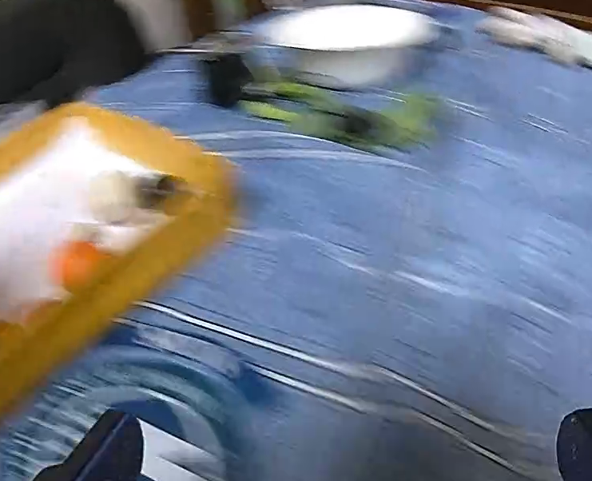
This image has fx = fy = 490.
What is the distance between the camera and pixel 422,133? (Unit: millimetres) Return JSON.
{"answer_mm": 347}

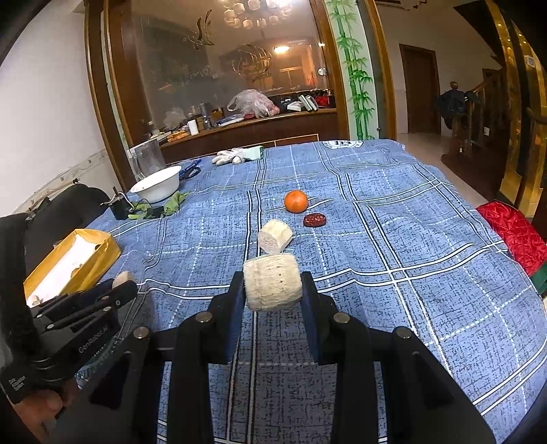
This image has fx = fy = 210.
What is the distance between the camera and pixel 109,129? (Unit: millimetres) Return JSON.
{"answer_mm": 1048}

